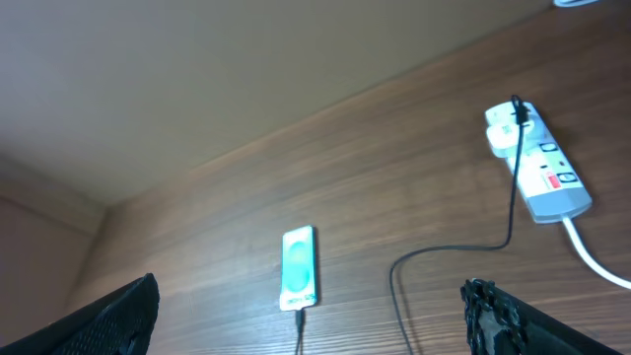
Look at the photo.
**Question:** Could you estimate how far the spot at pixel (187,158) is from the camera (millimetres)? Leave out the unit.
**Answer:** 908

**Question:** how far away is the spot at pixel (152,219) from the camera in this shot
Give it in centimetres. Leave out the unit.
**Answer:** 91

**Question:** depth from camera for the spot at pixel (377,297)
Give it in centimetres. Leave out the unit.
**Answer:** 48

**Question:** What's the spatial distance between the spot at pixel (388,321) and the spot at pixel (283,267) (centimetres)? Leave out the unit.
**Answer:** 21

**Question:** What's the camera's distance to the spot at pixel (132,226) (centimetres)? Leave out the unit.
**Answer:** 94

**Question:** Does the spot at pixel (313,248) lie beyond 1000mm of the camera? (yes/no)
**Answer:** No.

